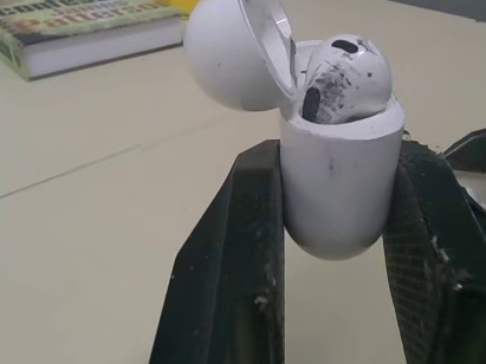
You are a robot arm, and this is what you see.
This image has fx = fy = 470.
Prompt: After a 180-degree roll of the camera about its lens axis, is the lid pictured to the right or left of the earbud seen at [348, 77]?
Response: right

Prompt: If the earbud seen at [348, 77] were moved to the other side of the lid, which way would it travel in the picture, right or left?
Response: left

